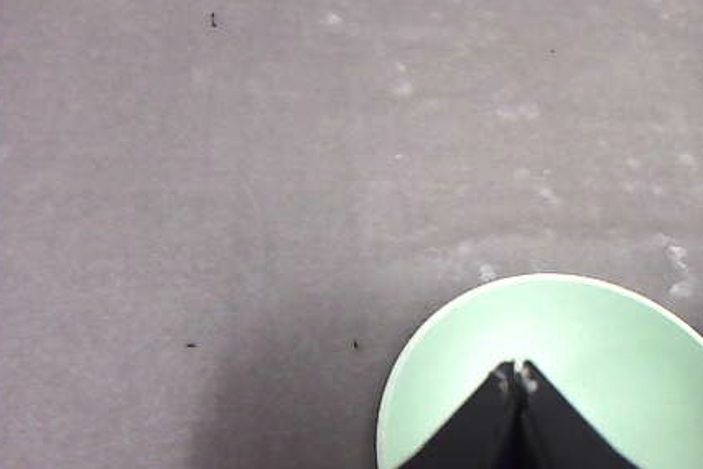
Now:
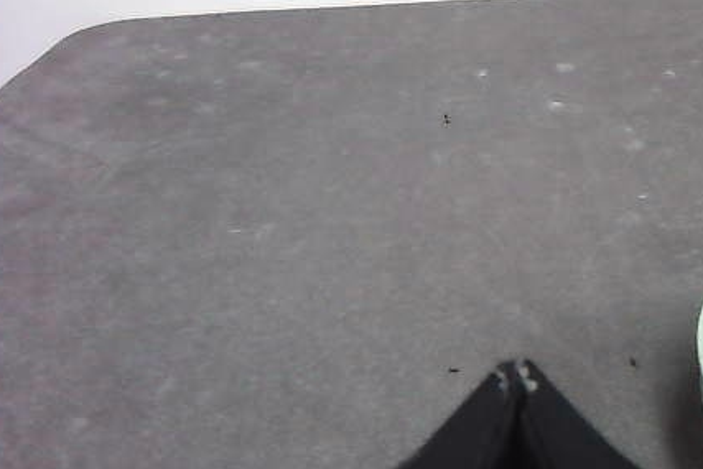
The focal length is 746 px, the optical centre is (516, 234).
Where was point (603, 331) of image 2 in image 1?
[335, 309]
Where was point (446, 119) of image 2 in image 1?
[213, 20]
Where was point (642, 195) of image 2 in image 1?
[398, 154]
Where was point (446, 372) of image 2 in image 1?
[183, 347]
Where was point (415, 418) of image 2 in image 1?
[150, 395]
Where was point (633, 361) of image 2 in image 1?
[355, 343]
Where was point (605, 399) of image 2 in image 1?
[324, 380]
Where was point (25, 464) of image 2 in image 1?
out of view
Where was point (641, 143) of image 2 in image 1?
[409, 88]
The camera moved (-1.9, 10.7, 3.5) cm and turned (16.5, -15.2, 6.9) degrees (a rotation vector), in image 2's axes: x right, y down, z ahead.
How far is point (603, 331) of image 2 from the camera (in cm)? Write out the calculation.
Same point in image 1: (335, 309)
Lens distortion: small
Without the rotation = (335, 309) rotated by (-16.5, 15.2, -6.9) degrees = (556, 545)
Parallax in y = 545 - 331 = 214 px
Pixels from centre = 545 - 234 = 311 px
Depth = (focal length * move down - pixels from centre * move ahead) / parallax = (746 * 10.7 - 311 * 3.5) / 214 = (7982.2 - 1088.5) / 214 = 6893.7 / 214 = 32.2 cm
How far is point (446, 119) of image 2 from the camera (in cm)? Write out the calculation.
Same point in image 1: (213, 20)
Lens distortion: small
Without the rotation = (213, 20) rotated by (-16.5, 15.2, -6.9) degrees = (424, 270)
Parallax in y = 270 - 119 = 151 px
Pixels from centre = 270 - 234 = 36 px
Depth = (focal length * move down - pixels from centre * move ahead) / parallax = (746 * 10.7 - 36 * 3.5) / 151 = (7982.2 - 126) / 151 = 7856.2 / 151 = 52.0 cm
